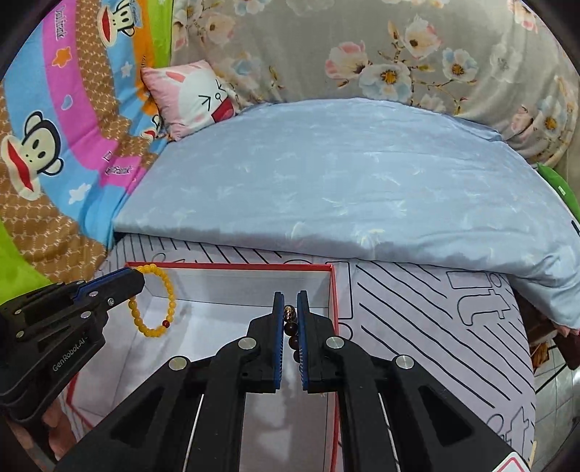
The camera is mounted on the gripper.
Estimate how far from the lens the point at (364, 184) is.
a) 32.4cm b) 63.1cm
a
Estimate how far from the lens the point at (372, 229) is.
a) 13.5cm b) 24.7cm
b
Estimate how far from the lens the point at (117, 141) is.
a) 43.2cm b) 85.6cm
a
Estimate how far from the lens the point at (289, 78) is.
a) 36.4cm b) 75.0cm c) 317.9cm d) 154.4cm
b
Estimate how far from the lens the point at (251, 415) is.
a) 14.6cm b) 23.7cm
a
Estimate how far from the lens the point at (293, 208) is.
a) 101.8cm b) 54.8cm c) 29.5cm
c
